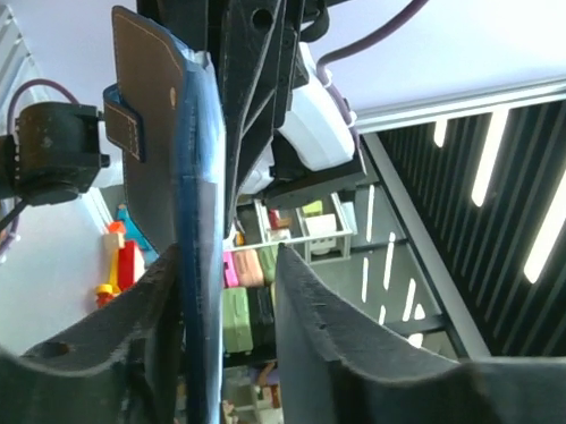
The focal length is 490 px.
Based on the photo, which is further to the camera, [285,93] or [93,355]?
[285,93]

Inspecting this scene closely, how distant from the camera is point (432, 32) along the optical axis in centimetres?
77.7

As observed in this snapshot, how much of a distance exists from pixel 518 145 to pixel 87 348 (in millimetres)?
3625

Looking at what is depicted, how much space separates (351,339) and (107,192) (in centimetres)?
96.5

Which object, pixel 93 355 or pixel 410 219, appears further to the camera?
pixel 410 219

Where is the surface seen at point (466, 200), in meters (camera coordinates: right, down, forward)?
(1.435, -0.097, 4.006)

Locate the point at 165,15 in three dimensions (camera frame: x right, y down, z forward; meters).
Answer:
(-0.044, -0.073, 0.177)

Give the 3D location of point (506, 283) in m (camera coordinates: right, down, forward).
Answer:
(1.594, 0.515, 3.694)

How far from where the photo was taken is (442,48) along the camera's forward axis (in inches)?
31.55

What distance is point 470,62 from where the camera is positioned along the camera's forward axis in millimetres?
831

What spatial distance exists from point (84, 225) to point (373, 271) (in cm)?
382.9

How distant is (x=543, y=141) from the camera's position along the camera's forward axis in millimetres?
3072

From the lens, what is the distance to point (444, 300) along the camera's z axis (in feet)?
13.579

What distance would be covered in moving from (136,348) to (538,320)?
3.832 m

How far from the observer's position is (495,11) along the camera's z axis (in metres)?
0.769

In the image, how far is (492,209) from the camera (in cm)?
370.6

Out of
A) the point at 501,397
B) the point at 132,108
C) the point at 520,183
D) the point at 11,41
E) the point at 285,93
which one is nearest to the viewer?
the point at 501,397

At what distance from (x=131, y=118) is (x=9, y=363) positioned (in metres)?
0.176

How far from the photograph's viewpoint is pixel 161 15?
0.177 meters

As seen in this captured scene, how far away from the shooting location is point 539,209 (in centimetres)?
322.1

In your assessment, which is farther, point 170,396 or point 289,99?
point 289,99

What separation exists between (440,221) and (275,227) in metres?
1.477

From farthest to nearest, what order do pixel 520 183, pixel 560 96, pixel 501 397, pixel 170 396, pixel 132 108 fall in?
pixel 520 183 → pixel 560 96 → pixel 132 108 → pixel 170 396 → pixel 501 397
